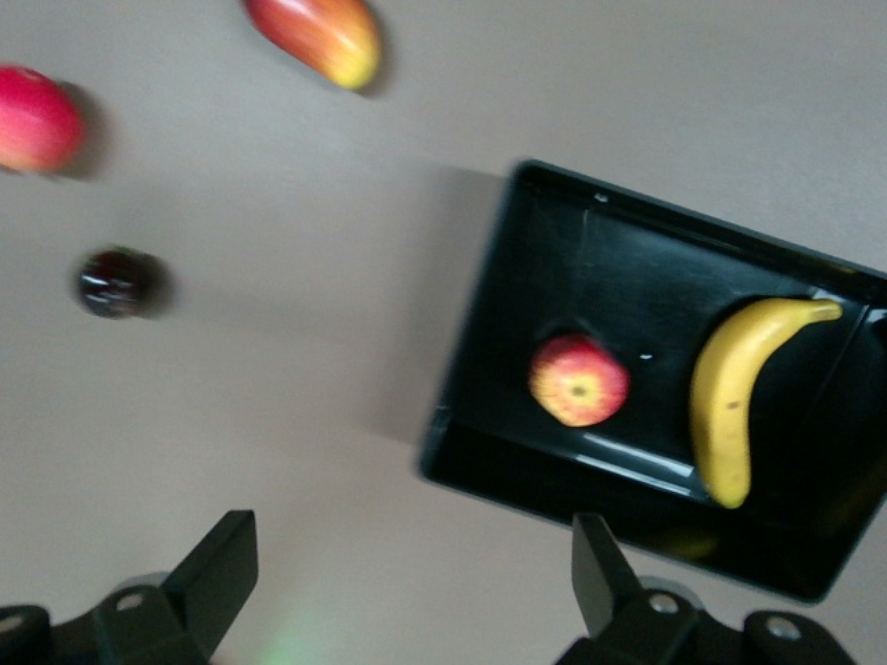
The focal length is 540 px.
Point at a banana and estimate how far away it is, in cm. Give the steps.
Location: (735, 353)
Opposite edges: (699, 471), (789, 299)
Apparent span = √((789 − 699)² + (471 − 299)²) = 194 px
Real span ≈ 15.9 cm
Distance from the camera = focal length × real span ÷ apparent span = 540 × 15.9 ÷ 194 = 44.3 cm
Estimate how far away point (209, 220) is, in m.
0.475
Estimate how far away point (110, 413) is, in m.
0.537
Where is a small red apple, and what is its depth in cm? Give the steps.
Location: (577, 381)
Opposite edges: (540, 347), (612, 414)
Apparent span = √((612 − 540)² + (414 − 347)²) = 98 px
Real span ≈ 7.7 cm
Distance from the camera = focal length × real span ÷ apparent span = 540 × 7.7 ÷ 98 = 42.4 cm
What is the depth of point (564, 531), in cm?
51.9
